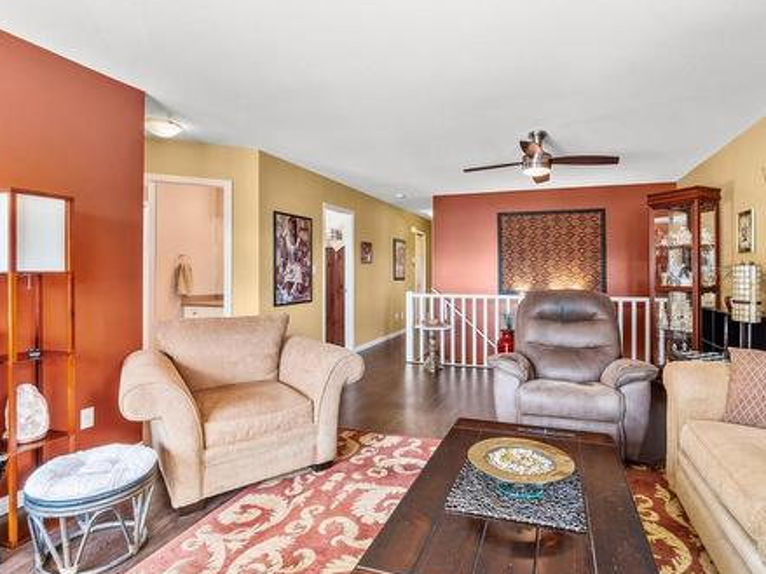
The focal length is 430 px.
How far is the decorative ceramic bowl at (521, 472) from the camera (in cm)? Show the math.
Edge pixels: (466, 454), (574, 472)
True size ≈ 38.0 cm
Size in the image = sqrt((574 - 466)^2 + (472 - 454)^2) = 109 px
Depth = focal length * true size / size in the image = 430 * 38.0 / 109 = 149.9 cm
